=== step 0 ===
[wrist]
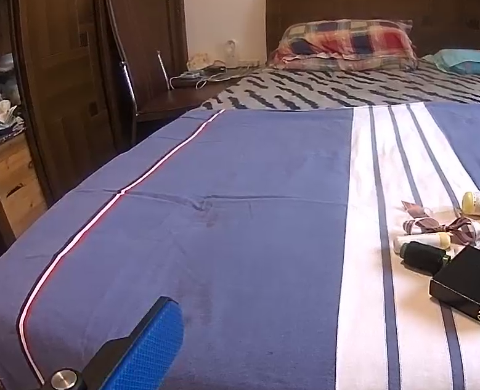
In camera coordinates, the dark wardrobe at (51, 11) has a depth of 1.29 m.
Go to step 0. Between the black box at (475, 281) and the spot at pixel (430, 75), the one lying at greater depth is the spot at pixel (430, 75).
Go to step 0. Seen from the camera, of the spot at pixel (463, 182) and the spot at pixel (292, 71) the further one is the spot at pixel (292, 71).
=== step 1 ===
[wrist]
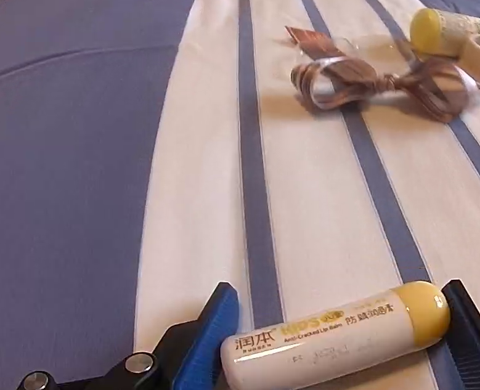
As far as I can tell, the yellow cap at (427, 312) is 0.09 m from the camera.
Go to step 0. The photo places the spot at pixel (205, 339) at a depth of 0.35 m.
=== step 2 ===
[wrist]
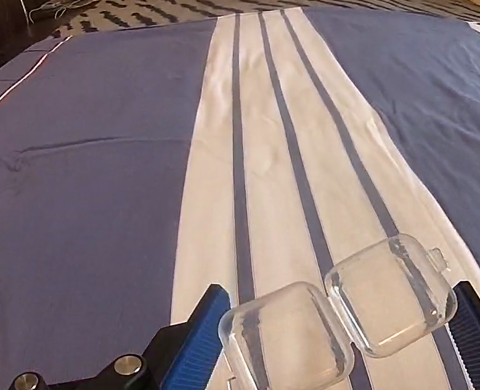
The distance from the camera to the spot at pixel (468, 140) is 0.35 m.
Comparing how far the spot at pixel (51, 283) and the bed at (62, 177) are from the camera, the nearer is the spot at pixel (51, 283).
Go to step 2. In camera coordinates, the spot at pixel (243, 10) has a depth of 0.92 m.
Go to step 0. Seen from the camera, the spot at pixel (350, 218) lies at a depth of 0.49 m.
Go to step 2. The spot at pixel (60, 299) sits 0.25 m from the camera.
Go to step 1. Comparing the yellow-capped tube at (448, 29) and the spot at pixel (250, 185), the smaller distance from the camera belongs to the spot at pixel (250, 185).
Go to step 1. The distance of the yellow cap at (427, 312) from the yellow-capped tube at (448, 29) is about 0.19 m.
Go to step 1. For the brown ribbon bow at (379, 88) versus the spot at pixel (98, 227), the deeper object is the brown ribbon bow at (379, 88).
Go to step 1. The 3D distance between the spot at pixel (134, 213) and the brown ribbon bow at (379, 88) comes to 0.14 m.
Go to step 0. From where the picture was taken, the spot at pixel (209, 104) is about 1.25 m away.
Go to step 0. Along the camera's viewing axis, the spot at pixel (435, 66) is 1.54 m out.
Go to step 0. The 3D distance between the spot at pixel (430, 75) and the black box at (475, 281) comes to 1.34 m.
